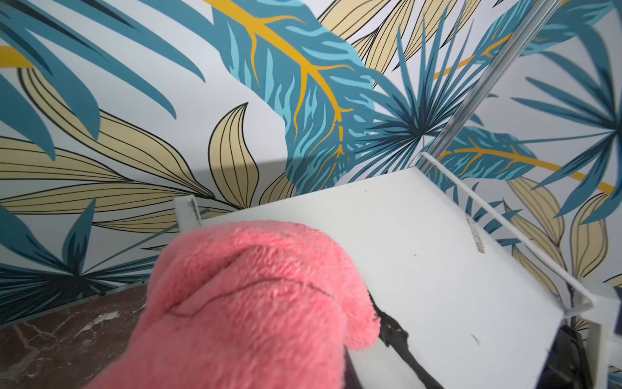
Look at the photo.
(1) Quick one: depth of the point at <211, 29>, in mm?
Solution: 237 mm.
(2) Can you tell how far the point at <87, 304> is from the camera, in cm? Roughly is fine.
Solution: 38 cm.
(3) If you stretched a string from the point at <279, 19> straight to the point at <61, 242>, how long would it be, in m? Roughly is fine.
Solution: 0.41 m.
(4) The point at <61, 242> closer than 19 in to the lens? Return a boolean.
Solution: True
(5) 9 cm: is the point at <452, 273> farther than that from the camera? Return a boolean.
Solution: True
